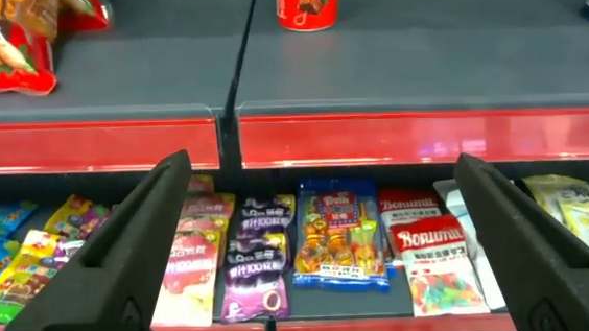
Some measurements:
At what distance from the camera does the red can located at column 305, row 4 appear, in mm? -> 353mm
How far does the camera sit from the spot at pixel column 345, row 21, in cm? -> 38.3cm
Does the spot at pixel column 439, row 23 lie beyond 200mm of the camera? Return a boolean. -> true
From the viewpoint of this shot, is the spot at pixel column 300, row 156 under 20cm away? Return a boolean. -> false
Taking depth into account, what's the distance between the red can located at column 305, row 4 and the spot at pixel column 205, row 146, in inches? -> 7.5in
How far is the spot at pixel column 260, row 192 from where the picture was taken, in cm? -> 72.7cm
